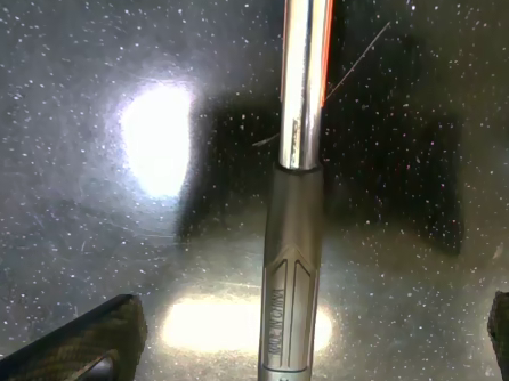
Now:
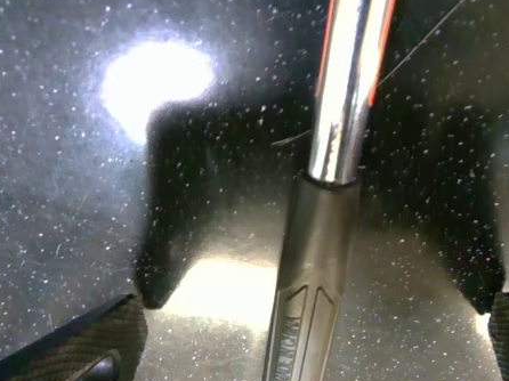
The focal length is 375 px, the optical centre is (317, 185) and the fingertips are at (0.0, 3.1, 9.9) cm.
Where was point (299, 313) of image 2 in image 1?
[283, 285]
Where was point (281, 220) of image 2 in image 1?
[264, 209]
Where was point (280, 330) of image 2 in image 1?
[268, 303]
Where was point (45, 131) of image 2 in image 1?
[73, 146]
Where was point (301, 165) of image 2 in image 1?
[274, 159]
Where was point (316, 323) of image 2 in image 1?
[298, 294]
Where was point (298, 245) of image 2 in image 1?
[276, 226]
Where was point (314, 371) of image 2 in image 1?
[302, 341]
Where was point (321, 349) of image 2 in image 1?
[305, 320]
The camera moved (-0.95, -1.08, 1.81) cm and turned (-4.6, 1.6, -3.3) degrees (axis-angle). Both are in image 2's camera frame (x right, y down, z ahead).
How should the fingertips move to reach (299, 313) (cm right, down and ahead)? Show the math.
In image 1: (283, 285)
Lens distortion: small
With the camera's turn undone = (283, 285) rotated by (4.6, -1.6, 3.3) degrees = (268, 251)
Shift in y = 251 - 313 = -62 px
Pixels from centre = 251 - 185 = 66 px
Depth = (focal length * move down - pixels from centre * move ahead) / shift = (375 * (-1.08) - 66 * 1.81) / (-62) = (-405 - 119.46) / (-62) = -524.46 / (-62) = 8.5 cm
Right of the camera = (x - centre x) * depth / focal length = (299 - 317) * 8.5 / 375 = -0.4 cm
Down from the camera = (y - centre y) * depth / focal length = (313 - 185) * 8.5 / 375 = 2.9 cm
From the fingertips = (right, down, depth) - fingertips = (-0.4, 2.9, 8.5) - (0.0, 3.1, 9.9) = (-0.4, -0.2, -1.4) cm
Between the fingers? yes
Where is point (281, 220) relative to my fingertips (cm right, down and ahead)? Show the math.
In image 1: (264, 209)
Lens distortion: small
With the camera's turn undone = (264, 209) rotated by (4.6, -1.6, 3.3) degrees = (253, 176)
Shift in y = 176 - 220 = -44 px
Pixels from centre = 176 - 185 = -9 px
Depth = (focal length * move down - pixels from centre * move ahead) / shift = (375 * (-1.08) - (-9) * 1.81) / (-44) = (-405 - (-16.29)) / (-44) = -388.71 / (-44) = 8.8 cm
Right of the camera = (x - centre x) * depth / focal length = (281 - 317) * 8.8 / 375 = -0.8 cm
Down from the camera = (y - centre y) * depth / focal length = (220 - 185) * 8.8 / 375 = 0.8 cm
From the fingertips = (right, down, depth) - fingertips = (-0.8, 0.8, 8.8) - (0.0, 3.1, 9.9) = (-0.8, -2.3, -1.1) cm
Between the fingers? no
